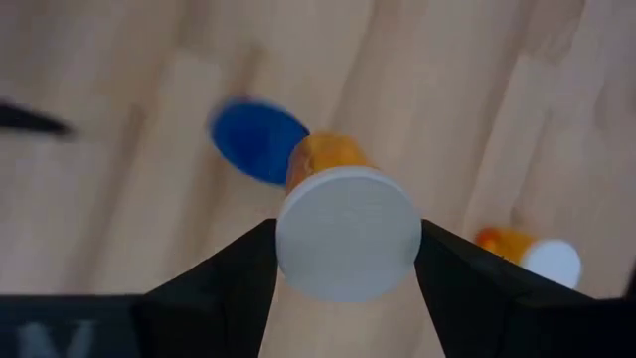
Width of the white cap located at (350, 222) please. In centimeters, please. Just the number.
4.3
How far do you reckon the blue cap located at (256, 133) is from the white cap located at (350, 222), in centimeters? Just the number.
9.3
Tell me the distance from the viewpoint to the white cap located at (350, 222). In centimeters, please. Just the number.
9.2
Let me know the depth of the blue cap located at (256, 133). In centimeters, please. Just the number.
16.7
